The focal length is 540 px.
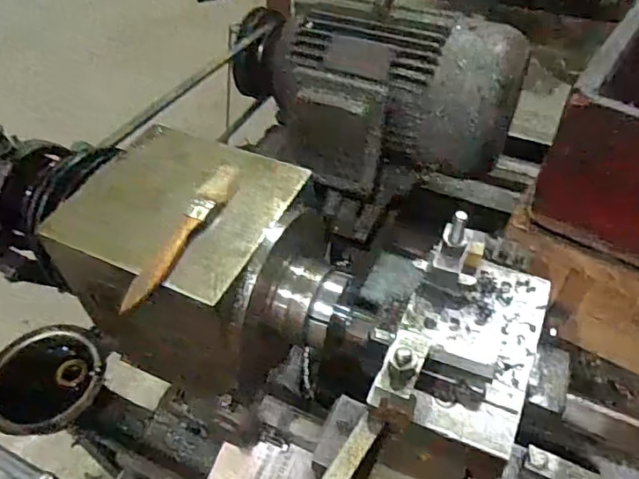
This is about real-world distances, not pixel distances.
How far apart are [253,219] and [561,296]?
39.2 cm

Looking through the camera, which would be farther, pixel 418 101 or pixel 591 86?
pixel 418 101

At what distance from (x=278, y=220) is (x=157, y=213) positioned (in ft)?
0.417

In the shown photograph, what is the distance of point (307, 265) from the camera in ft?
1.450

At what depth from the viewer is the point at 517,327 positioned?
46.5cm

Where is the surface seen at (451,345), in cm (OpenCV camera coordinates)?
(11.2, 9.0, 45.4)

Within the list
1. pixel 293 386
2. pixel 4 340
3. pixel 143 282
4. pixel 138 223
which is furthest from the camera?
pixel 4 340

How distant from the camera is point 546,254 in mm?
591

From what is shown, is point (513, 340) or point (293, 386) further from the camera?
point (293, 386)

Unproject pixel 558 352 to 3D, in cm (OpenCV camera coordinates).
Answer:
(22.9, 10.8, 51.2)

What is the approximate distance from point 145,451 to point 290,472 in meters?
0.200

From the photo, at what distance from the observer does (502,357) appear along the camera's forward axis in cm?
44.8

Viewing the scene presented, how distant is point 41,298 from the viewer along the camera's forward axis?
2.136ft

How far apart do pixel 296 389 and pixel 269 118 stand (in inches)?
16.52

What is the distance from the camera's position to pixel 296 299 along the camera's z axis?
431 millimetres

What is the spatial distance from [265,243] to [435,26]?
1.276ft

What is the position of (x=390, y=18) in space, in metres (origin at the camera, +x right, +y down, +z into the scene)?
(0.087, -0.272, 0.660)

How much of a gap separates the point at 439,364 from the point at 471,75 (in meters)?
0.346

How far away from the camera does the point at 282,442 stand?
50.7 centimetres

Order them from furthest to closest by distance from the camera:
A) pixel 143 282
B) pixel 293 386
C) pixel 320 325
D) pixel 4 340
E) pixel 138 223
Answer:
pixel 4 340
pixel 293 386
pixel 138 223
pixel 320 325
pixel 143 282

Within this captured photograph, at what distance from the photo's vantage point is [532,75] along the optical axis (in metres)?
1.143

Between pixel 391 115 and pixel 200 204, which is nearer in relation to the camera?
pixel 200 204

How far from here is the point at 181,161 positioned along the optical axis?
51.1cm
